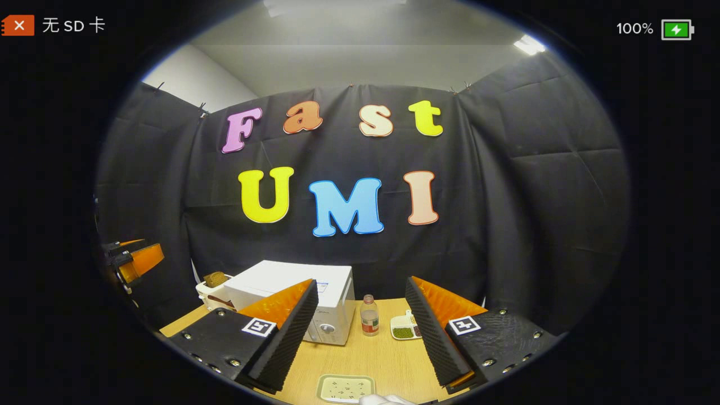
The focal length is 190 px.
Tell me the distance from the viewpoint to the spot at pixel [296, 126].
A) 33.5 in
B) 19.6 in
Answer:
A
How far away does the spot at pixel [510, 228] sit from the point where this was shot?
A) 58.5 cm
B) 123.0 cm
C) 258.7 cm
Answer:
A
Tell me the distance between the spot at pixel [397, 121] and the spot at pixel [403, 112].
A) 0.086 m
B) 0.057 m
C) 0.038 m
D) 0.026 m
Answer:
A
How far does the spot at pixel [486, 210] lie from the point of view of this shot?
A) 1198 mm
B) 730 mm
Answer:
B
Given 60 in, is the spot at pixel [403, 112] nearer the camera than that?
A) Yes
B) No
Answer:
A
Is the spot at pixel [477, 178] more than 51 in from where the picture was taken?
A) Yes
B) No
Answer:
B
